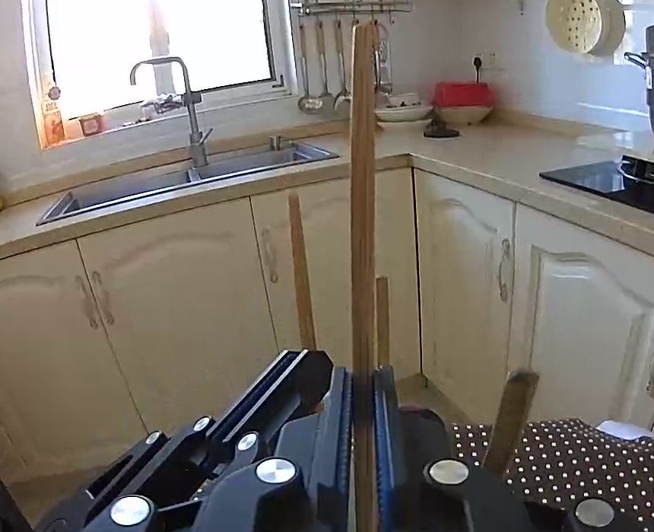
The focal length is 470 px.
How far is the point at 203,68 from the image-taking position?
60.66 inches

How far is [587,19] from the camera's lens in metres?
1.041

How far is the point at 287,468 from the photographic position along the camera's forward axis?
0.250 ft

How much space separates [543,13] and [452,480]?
5.215 ft

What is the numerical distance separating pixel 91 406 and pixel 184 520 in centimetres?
123.4

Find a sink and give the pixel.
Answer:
(185, 181)

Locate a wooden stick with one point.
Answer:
(362, 190)

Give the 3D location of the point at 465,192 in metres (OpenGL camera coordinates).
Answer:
(0.303, 0.162, -0.996)

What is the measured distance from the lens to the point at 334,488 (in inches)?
2.87

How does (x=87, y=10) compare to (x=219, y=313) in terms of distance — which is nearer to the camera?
(x=219, y=313)

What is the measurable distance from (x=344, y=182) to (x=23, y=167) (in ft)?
3.603

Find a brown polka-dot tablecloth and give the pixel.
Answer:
[649, 525]

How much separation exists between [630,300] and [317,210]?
0.747m

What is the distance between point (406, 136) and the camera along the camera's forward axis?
1413 millimetres

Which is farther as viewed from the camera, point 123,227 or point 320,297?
point 320,297

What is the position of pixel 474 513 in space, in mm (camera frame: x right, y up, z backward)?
(23, -39, -64)

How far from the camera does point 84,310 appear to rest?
1.017 m

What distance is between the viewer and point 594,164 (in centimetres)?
88.6

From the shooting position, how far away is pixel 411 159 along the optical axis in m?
1.180

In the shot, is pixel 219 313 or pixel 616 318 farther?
pixel 219 313
